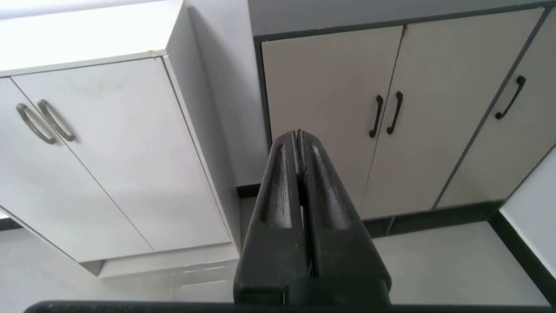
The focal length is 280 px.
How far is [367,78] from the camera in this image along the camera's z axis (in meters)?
0.679
